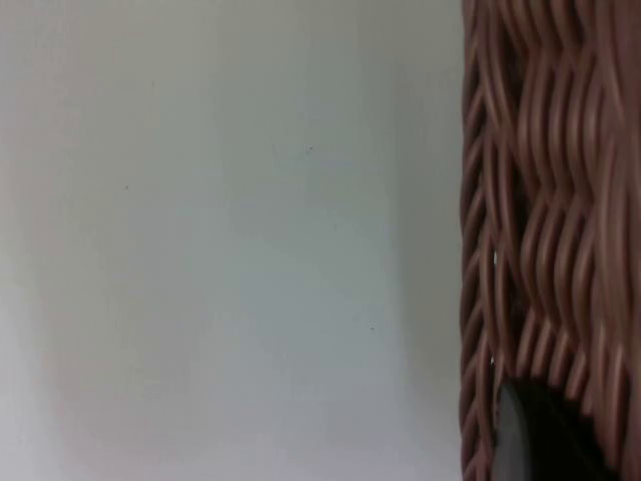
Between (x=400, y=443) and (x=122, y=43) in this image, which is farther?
(x=400, y=443)

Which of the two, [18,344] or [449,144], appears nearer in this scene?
[18,344]

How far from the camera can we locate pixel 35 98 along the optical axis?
0.753ft

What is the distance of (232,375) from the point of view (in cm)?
27.2

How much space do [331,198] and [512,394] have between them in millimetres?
166

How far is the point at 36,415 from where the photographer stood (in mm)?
240

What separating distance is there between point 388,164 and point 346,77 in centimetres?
4.5

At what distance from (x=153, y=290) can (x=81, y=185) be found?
5.0 cm

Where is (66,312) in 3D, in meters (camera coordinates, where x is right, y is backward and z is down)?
(-0.100, -0.241, 0.024)

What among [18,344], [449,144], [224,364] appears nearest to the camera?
[18,344]

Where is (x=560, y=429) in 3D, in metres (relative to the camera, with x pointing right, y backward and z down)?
(0.045, -0.118, 0.034)

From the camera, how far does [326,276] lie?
28.7cm

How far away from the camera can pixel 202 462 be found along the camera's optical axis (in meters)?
0.270

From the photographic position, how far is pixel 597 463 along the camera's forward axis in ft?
0.355

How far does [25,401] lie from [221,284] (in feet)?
0.286

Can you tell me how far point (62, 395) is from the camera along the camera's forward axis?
9.57 inches

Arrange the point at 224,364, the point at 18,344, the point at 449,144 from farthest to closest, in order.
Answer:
the point at 449,144 → the point at 224,364 → the point at 18,344

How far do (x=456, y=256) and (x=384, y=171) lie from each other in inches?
2.42

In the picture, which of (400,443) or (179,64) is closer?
(179,64)

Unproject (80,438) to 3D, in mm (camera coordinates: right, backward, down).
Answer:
(-97, -248, 75)

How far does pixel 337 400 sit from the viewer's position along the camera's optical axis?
11.66 inches

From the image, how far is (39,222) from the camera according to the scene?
0.767 ft

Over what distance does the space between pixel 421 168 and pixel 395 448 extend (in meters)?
0.142
